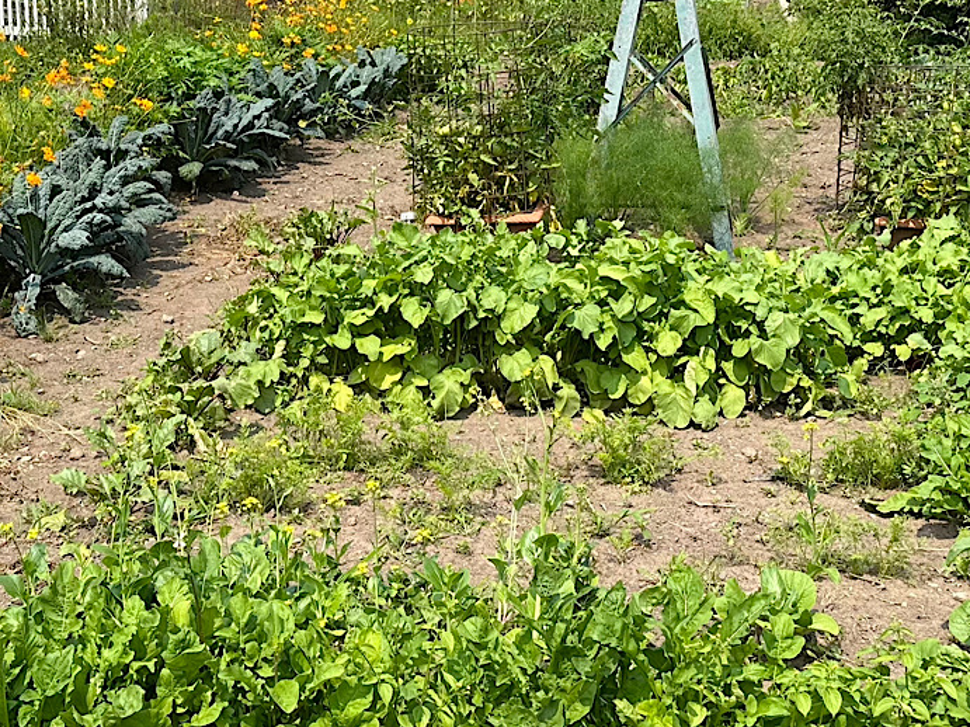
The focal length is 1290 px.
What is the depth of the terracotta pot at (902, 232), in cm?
606.6
